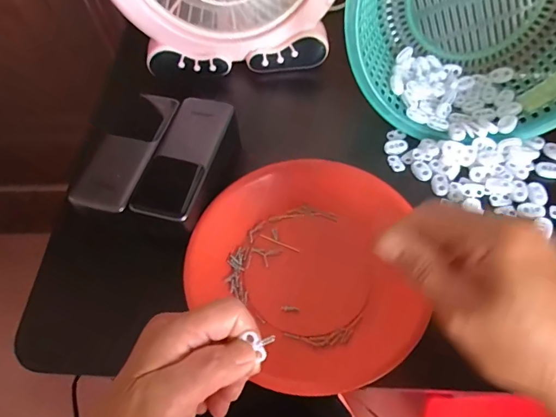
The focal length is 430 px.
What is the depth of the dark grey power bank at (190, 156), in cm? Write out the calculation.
Opposite edges: (226, 103), (162, 219)
Physical size ≈ 12.3 cm
Size in pixels = √((226 − 162)² + (219 − 103)²) = 132 px
Depth = focal length × physical size ÷ size in pixels = 430 × 12.3 ÷ 132 = 40.1 cm
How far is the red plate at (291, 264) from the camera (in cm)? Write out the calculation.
Opposite edges: (187, 304), (428, 304)
Physical size ≈ 20.2 cm
Size in pixels = 428 − 187 = 241 px
Depth = focal length × physical size ÷ size in pixels = 430 × 20.2 ÷ 241 = 36.0 cm
